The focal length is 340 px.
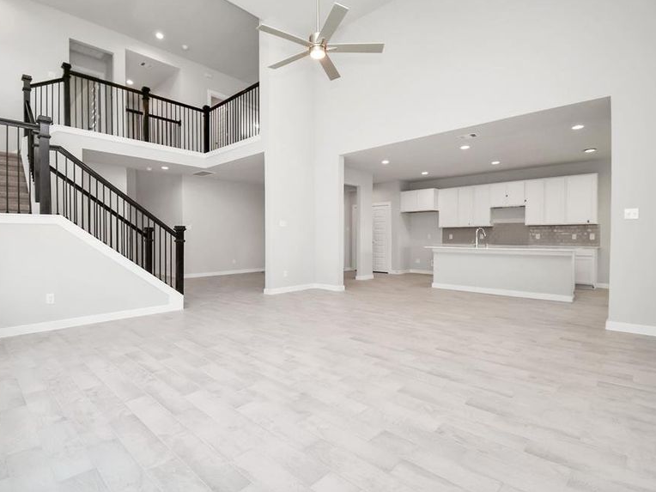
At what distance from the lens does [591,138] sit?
613 cm

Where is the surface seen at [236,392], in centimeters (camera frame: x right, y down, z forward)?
(-63, 100, 229)

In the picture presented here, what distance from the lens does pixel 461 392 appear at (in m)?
2.39

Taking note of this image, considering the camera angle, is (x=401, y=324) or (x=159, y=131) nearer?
(x=401, y=324)

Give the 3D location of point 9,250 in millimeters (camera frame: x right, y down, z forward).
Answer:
(-3479, 47, 3461)

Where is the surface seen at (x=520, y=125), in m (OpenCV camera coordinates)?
(2.79, -1.75, 5.13)

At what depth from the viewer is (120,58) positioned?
797 cm

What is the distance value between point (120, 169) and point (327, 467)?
331 inches

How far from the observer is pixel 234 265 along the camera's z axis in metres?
9.95

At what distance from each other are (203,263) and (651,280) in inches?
343

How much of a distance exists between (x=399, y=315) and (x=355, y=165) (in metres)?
4.42

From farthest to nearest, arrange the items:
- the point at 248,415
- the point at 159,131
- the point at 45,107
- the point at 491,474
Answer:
the point at 159,131 → the point at 45,107 → the point at 248,415 → the point at 491,474

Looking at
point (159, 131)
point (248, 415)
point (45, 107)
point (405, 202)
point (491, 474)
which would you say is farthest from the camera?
point (405, 202)

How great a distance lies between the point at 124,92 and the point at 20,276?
19.5ft

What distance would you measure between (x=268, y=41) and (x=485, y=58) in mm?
3874

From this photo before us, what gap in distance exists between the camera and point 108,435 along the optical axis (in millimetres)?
1743

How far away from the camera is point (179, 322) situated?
416 cm

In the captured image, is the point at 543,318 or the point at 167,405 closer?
the point at 167,405

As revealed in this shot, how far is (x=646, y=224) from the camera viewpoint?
3934 millimetres

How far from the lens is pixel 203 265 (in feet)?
30.1

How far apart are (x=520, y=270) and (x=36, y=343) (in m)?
7.31

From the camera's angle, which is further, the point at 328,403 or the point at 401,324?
the point at 401,324

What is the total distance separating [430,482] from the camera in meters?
1.49
